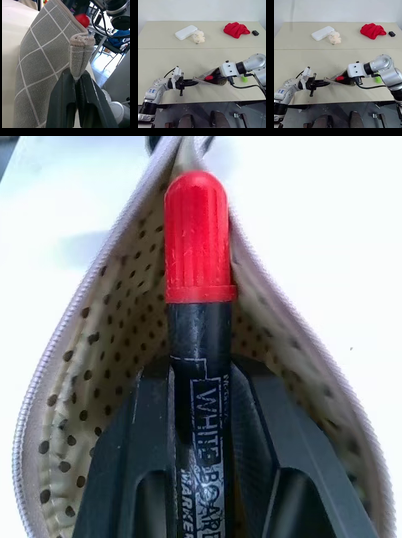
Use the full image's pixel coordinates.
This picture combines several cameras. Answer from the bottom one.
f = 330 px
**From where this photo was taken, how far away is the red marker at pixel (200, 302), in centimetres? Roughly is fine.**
That's 9 centimetres.

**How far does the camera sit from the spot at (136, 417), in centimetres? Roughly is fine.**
Maybe 7 centimetres.

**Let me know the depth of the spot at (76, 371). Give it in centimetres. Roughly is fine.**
The spot at (76, 371) sits about 10 centimetres away.

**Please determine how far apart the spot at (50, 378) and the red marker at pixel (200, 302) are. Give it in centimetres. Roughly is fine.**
My estimate is 5 centimetres.

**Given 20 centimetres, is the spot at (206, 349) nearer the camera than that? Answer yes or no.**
yes

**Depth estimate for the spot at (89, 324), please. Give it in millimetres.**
It's 96 millimetres away.

